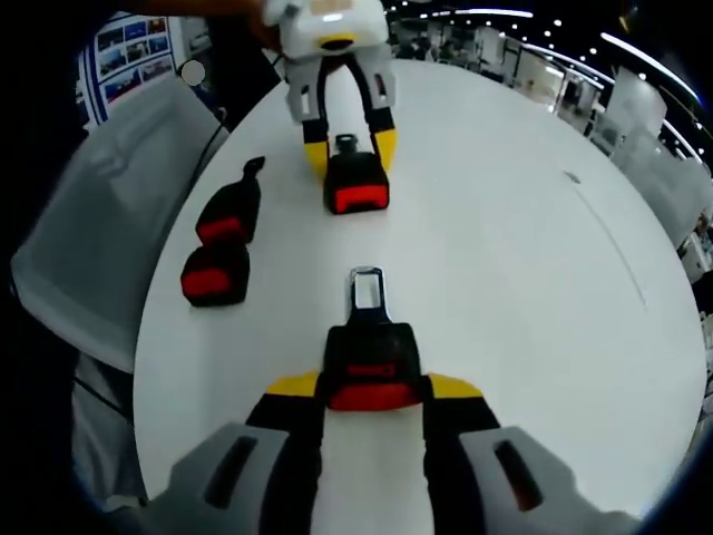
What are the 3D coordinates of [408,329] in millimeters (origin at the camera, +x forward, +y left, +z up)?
(126, -24, -31)

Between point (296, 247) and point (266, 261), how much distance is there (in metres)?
0.03

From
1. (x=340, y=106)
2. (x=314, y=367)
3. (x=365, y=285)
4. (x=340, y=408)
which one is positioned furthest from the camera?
(x=340, y=106)

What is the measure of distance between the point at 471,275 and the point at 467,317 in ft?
0.11

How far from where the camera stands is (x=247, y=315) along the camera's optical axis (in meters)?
0.15

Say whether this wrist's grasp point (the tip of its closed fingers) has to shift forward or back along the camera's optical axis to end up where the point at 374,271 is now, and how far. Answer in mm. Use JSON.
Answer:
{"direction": "forward", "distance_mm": 29}

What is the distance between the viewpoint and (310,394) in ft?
0.27

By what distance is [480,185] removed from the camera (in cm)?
22.6

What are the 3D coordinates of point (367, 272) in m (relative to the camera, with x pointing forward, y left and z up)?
(0.155, -0.002, 0.000)

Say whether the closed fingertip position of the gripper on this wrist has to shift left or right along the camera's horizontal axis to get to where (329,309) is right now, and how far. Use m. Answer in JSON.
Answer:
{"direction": "left", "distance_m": 0.027}

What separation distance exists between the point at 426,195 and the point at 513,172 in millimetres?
159

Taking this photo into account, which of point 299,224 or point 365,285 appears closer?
point 365,285

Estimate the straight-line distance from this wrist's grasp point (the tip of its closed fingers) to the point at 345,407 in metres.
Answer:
0.03

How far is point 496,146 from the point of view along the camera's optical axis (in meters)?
0.29

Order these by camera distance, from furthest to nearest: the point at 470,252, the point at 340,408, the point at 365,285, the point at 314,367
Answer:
1. the point at 470,252
2. the point at 365,285
3. the point at 314,367
4. the point at 340,408

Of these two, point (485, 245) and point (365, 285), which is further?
point (485, 245)

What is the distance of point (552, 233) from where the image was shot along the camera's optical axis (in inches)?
7.48

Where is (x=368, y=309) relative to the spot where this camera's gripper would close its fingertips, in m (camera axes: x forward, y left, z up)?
(0.013, 0.002, 0.040)

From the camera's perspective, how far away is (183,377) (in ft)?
0.40

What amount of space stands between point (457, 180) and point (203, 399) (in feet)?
1.00

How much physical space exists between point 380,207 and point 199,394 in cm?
20.2

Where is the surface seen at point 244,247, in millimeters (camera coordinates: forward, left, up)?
(167, 93, 20)

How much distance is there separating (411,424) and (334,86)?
74.4 cm

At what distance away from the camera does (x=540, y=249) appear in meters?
0.18

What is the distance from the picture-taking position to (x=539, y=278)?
0.526ft

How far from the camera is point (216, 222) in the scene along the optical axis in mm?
157

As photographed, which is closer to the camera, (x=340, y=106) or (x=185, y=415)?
(x=185, y=415)
